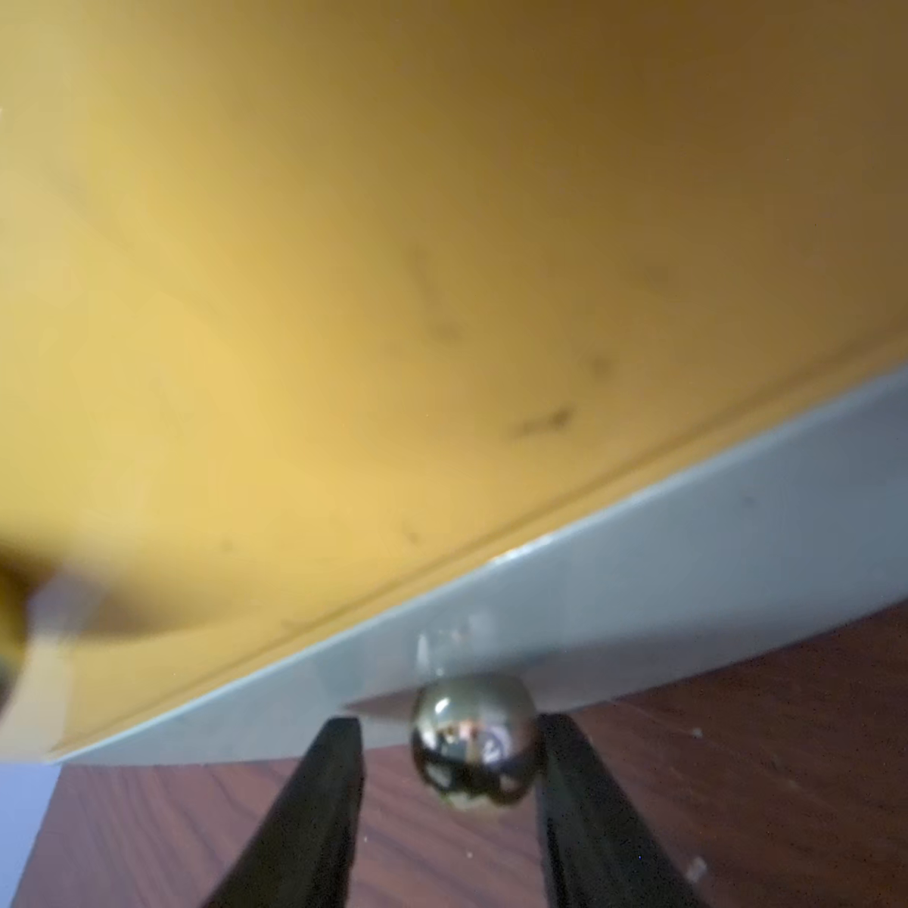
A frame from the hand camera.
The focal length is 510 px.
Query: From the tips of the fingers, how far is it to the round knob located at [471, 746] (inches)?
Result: The gap is 0.9 inches.
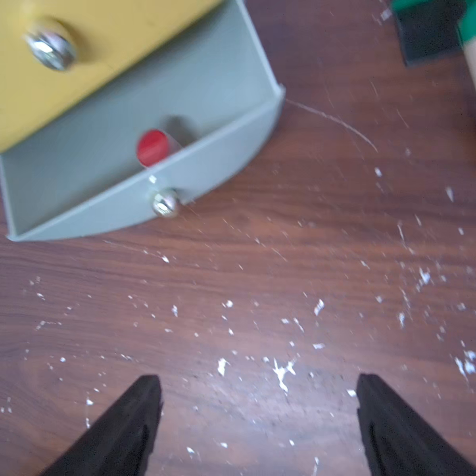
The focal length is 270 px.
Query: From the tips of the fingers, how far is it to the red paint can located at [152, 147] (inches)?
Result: The gap is 7.7 inches.
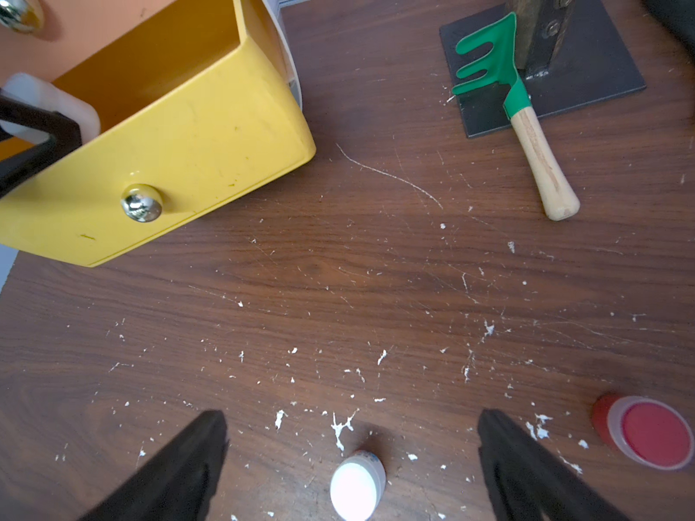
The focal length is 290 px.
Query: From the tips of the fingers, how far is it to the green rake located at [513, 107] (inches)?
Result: The gap is 10.8 inches.
